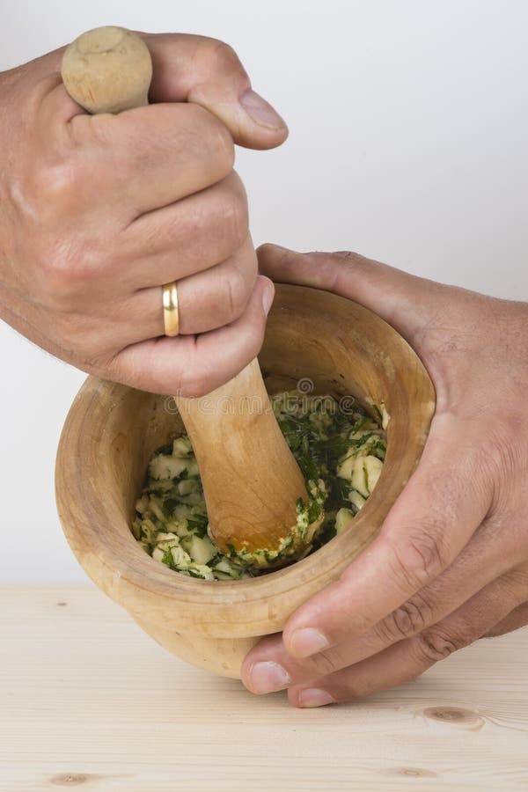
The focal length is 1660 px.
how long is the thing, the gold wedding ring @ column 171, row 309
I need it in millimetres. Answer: 20 millimetres, roughly.
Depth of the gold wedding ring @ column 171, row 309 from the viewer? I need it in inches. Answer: Around 24.6 inches.
